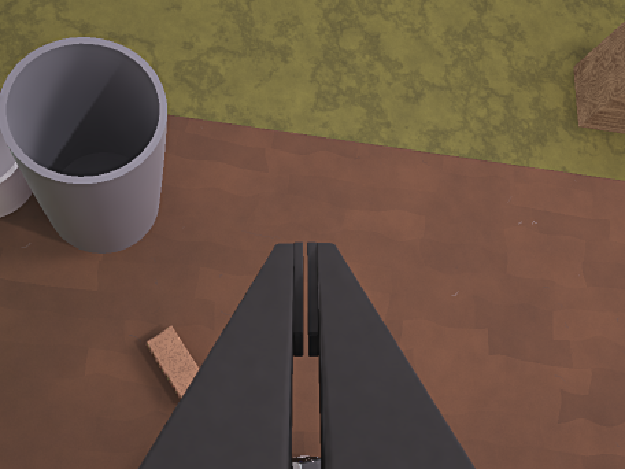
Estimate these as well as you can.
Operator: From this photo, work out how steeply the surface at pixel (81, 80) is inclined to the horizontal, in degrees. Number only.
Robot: 89
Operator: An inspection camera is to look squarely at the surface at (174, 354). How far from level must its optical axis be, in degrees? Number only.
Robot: 90
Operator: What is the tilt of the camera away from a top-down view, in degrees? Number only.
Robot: 20
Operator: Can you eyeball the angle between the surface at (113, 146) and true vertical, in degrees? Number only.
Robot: 3
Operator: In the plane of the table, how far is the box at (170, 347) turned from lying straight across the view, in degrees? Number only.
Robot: 54
